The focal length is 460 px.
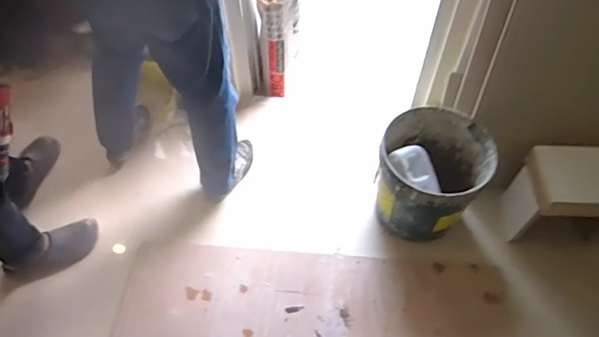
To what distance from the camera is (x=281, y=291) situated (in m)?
1.355

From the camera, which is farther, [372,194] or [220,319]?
[372,194]

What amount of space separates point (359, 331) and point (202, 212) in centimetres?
60.6

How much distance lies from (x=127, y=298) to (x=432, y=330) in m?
0.886

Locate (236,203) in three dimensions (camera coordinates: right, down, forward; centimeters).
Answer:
(-20.5, 11.5, 149.5)

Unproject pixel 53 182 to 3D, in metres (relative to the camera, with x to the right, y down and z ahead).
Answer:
(-0.864, 0.049, 1.599)

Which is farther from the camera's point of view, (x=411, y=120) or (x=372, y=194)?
(x=372, y=194)

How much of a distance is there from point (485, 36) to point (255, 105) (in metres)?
0.882

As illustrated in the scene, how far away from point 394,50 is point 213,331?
140.8 centimetres

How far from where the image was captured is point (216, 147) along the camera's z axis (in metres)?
1.288

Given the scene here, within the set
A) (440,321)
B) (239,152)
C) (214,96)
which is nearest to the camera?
(214,96)

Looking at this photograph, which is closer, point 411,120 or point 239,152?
point 411,120

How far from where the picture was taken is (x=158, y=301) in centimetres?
130.2

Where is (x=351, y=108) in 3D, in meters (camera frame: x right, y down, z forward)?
(0.206, -0.237, 1.789)

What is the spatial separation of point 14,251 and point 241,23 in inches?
38.40

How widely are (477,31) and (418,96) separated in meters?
0.397

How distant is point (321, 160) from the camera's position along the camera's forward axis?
1.749m

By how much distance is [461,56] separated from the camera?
140.3 cm

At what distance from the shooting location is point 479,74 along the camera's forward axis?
135.3 cm

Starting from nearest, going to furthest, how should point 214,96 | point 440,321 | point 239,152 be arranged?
1. point 214,96
2. point 440,321
3. point 239,152

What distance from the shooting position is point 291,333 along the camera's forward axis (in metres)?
1.275

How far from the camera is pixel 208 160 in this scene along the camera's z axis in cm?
131.2

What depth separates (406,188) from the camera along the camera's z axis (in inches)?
47.24
